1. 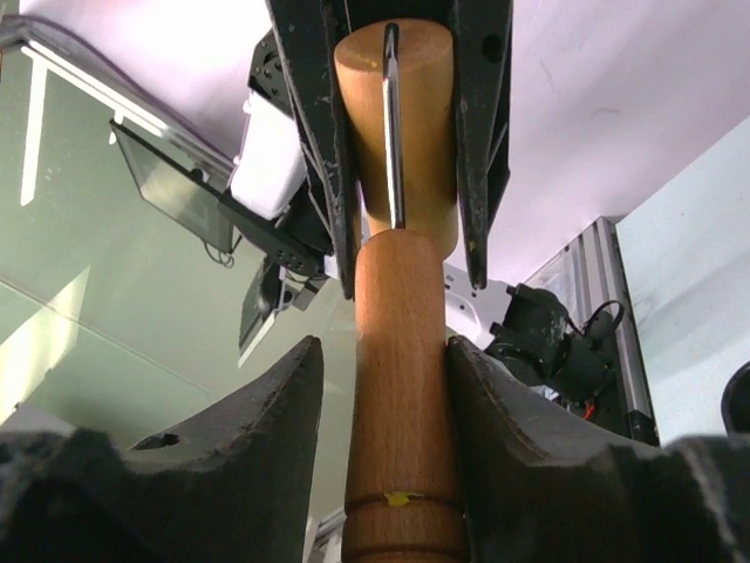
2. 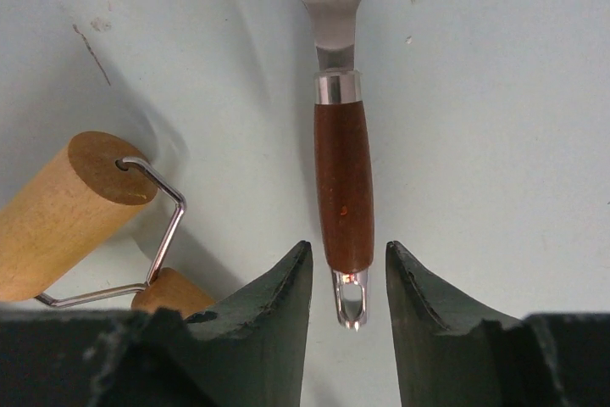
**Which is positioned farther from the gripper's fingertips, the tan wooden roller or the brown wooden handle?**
The tan wooden roller.

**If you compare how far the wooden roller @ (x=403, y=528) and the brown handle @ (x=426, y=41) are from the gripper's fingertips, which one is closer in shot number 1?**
The wooden roller.

